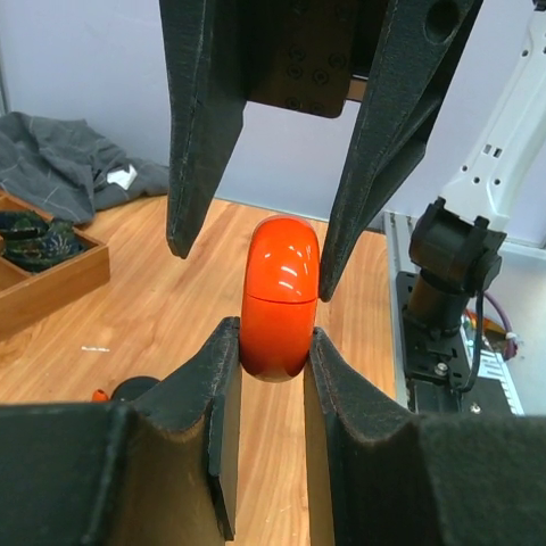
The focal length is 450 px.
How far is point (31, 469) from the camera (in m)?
0.031
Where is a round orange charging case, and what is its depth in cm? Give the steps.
Location: (283, 258)
Endpoints: (271, 380), (288, 216)
Span in pixels = √((288 - 271)² + (380 - 216)²) = 165 px
Real span ≈ 4.6 cm
Distance = focal length · real span / span in pixels = 450 · 4.6 / 165 = 12.5 cm
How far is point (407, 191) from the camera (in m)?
0.779
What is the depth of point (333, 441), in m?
0.072
